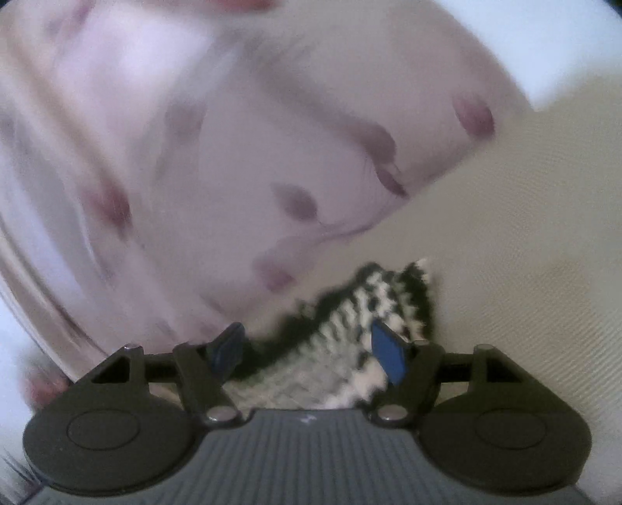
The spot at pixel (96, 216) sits 17.4in from the camera.
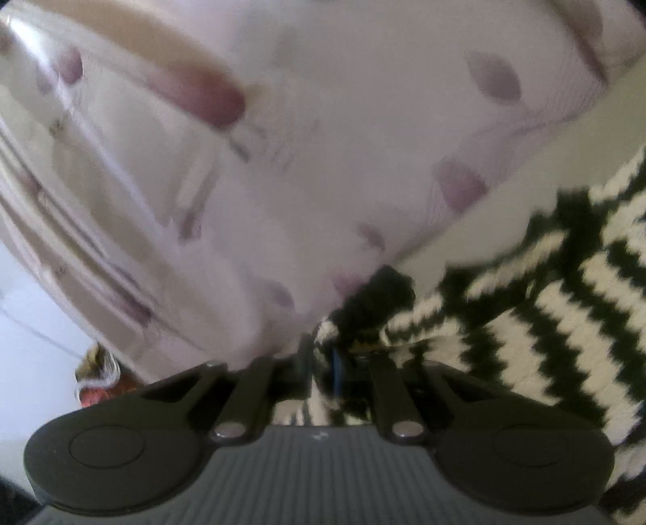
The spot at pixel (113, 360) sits 35.6in from the camera.
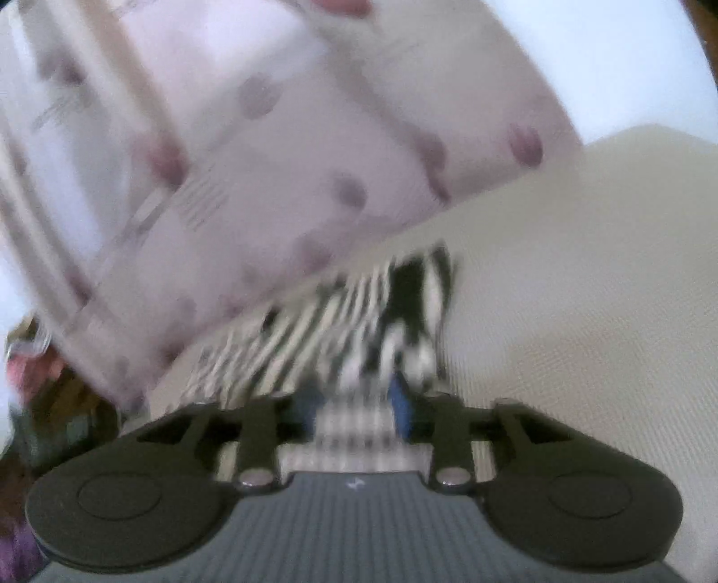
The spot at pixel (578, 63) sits 12.9in from the camera.
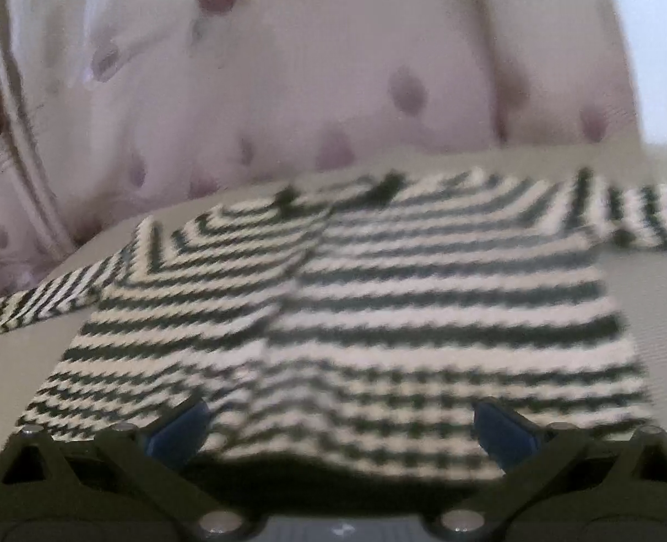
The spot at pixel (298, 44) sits 22.1in from the camera.
